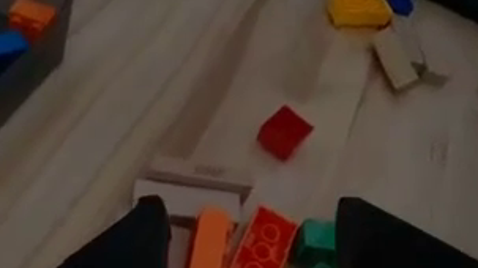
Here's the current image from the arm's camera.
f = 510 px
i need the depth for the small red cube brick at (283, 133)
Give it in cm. 40.8 cm
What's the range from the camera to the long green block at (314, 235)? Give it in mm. 347 mm
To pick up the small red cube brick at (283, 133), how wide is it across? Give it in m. 0.031 m
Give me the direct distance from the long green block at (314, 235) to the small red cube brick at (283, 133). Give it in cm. 9.4 cm
